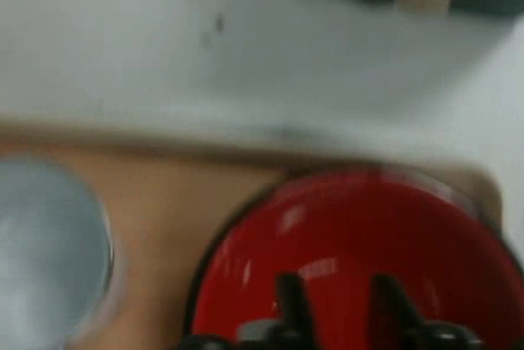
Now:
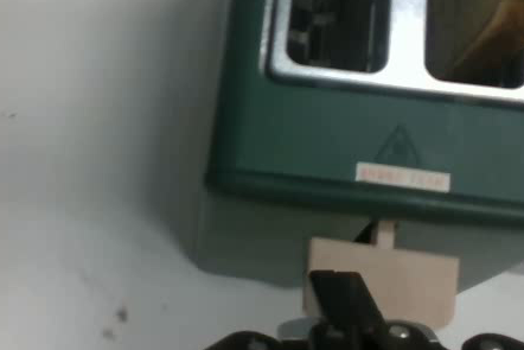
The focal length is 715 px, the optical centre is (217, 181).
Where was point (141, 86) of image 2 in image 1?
out of view
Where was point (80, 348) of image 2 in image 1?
[179, 50]
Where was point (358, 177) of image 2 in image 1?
out of view
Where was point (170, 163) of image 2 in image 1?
out of view
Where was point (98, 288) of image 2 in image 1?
[197, 1]
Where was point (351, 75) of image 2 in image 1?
out of view
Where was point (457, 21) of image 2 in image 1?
out of view
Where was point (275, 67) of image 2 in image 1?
out of view
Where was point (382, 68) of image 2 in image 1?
out of view
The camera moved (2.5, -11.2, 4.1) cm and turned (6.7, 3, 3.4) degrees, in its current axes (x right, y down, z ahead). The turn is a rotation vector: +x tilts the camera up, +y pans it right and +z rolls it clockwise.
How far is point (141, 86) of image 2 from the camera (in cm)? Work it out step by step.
In image 1: out of view, so can't triangulate
Depth: about 42.4 cm
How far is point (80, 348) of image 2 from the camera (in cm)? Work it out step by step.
In image 1: (179, 50)
Lens distortion: small
With the camera's turn undone = (179, 50) rotated by (-6.7, -3, -3.4) degrees = (137, 138)
Parallax in y = 138 - 348 = -210 px
Pixels from centre = 138 - 181 = -43 px
Depth = (focal length * move down - pixels from centre * move ahead) / parallax = (715 * (-11.2) - (-43) * 4.1) / (-210) = (-8008 - (-176.3)) / (-210) = -7831.7 / (-210) = 37.3 cm
